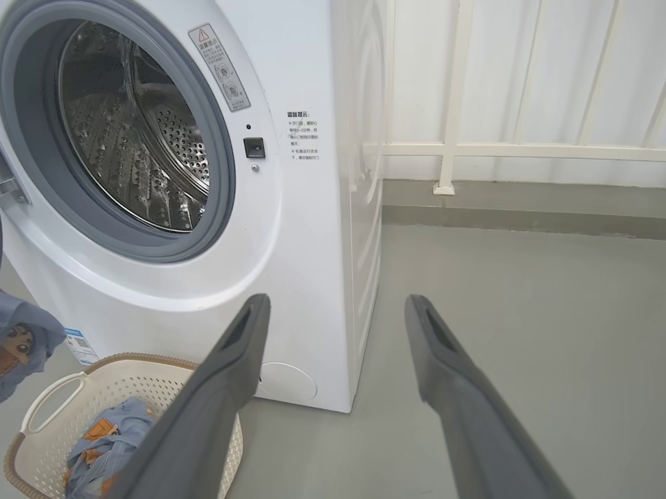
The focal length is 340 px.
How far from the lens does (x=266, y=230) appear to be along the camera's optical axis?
16.11 inches

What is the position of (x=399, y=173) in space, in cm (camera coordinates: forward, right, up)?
(123.8, 23.5, 27.0)

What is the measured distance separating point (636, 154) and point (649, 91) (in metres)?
0.174

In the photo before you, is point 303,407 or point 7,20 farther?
point 303,407

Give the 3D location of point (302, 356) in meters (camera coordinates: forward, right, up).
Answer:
(0.500, -0.045, -0.156)

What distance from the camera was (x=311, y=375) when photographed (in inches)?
20.49

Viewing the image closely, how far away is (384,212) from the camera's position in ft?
3.753

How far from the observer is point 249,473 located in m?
0.504

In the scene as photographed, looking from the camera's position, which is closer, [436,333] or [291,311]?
[436,333]

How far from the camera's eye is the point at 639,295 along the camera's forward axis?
78.8 cm

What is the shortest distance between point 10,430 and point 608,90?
5.250 ft

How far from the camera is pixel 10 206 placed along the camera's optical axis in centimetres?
47.0

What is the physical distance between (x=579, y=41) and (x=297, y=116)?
1.021 meters

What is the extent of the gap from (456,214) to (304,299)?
82.2 cm

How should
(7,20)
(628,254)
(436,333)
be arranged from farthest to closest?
(628,254) → (7,20) → (436,333)

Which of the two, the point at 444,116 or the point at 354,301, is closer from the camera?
the point at 354,301

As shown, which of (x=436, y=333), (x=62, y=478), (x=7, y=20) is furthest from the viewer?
(x=62, y=478)

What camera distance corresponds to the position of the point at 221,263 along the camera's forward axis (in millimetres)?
460

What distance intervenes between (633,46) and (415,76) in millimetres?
571

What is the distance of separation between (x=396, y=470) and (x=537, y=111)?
3.420 ft

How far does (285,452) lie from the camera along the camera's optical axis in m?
0.529

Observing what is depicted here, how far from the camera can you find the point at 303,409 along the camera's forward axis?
0.588m

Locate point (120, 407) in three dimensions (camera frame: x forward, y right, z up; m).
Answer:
(0.544, -0.345, -0.258)
